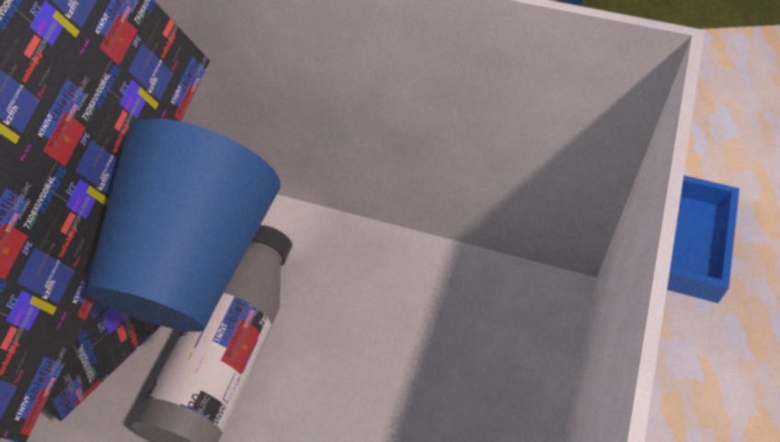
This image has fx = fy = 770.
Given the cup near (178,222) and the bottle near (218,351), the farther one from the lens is the bottle.
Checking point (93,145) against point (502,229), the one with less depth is point (93,145).
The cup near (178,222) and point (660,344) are 12.9 inches apart.
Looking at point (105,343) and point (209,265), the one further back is point (105,343).
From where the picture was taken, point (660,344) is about 19.7 inches away.
